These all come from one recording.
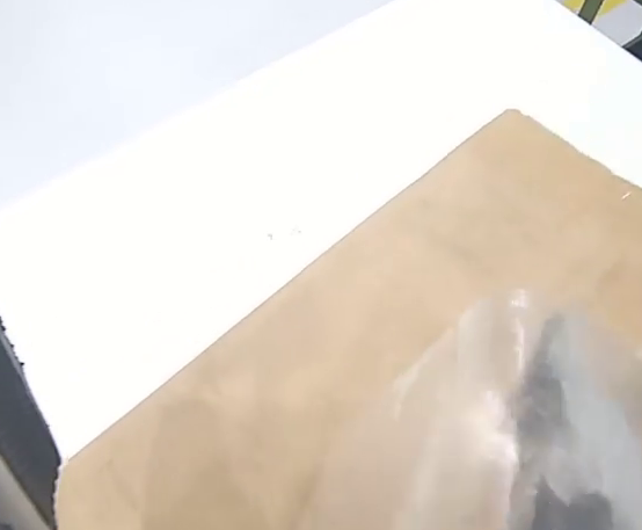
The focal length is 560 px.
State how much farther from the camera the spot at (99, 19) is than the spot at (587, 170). 1300 mm
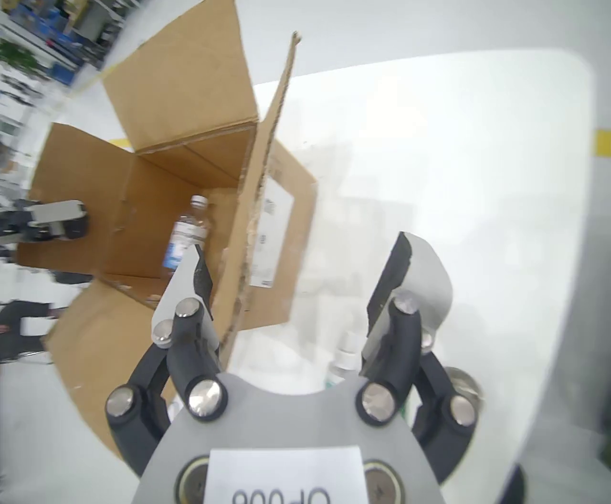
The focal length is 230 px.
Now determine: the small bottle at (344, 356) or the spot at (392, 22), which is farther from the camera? the spot at (392, 22)
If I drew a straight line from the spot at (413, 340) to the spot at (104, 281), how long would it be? 419 mm
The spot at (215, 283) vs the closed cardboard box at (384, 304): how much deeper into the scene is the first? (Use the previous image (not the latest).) 187 mm
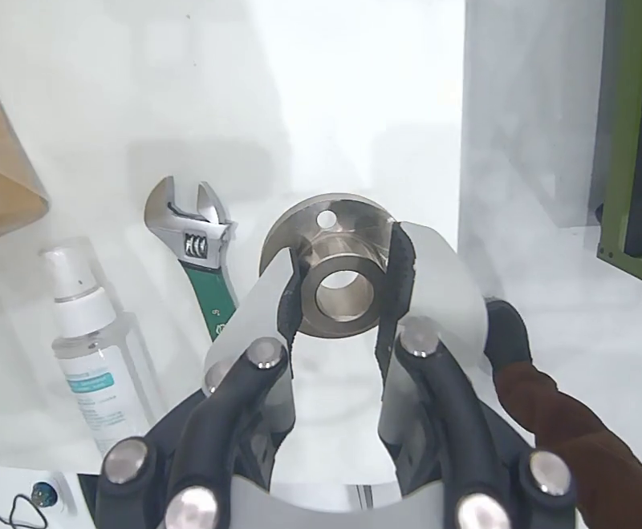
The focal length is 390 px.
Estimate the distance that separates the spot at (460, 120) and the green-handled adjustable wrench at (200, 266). 148 mm
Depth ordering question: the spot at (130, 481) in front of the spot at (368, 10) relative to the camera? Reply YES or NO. YES
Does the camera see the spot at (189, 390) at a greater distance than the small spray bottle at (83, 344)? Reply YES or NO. YES
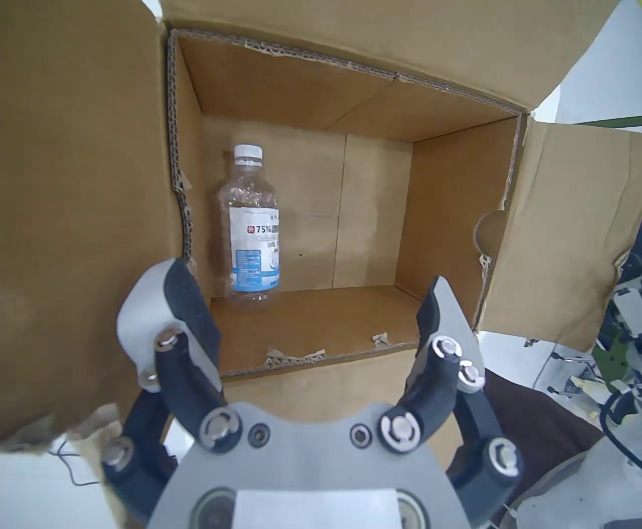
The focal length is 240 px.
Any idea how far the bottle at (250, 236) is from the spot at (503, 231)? 264 mm
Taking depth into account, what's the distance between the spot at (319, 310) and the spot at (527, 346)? 2346 mm
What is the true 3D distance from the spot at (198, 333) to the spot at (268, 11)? 176 mm
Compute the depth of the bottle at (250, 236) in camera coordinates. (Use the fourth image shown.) 251 mm
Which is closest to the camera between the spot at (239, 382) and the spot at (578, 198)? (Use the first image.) the spot at (239, 382)
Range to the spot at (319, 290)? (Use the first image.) 225 mm
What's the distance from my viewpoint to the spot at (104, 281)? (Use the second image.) 331 mm
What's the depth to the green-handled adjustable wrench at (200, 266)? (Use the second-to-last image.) 205 mm
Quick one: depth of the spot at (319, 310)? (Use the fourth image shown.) 303 mm
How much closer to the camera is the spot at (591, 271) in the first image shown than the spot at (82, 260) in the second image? 89 mm
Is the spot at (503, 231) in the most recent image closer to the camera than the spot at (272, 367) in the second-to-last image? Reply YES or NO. NO
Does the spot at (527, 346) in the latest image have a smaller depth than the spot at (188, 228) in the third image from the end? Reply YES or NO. NO
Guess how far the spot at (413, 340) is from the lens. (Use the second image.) 70 mm
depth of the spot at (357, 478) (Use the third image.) 246 mm
